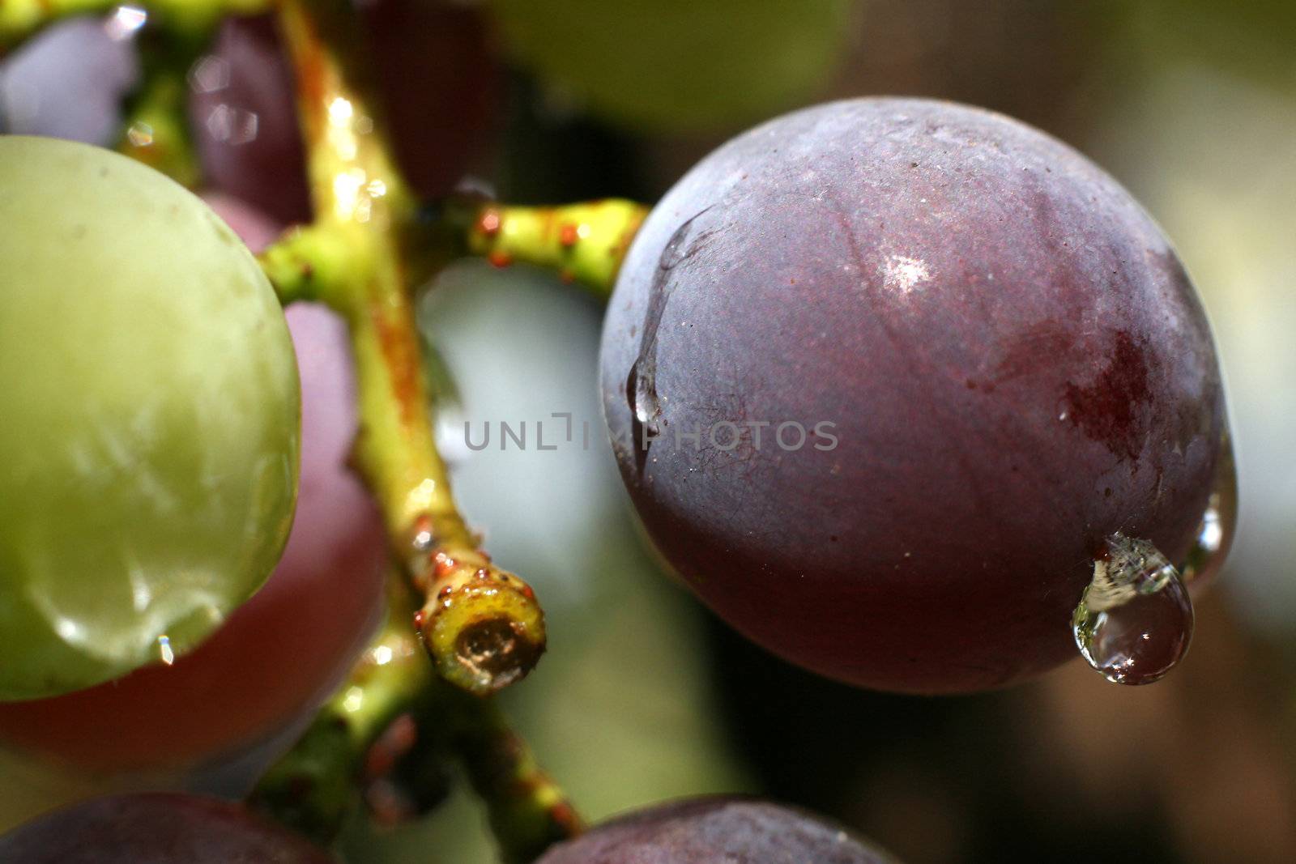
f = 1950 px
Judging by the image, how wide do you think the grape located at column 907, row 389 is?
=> 0.017 meters
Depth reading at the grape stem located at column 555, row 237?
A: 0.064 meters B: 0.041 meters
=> A
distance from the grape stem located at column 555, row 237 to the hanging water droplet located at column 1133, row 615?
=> 0.023 meters
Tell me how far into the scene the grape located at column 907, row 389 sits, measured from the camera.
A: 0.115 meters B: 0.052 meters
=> B
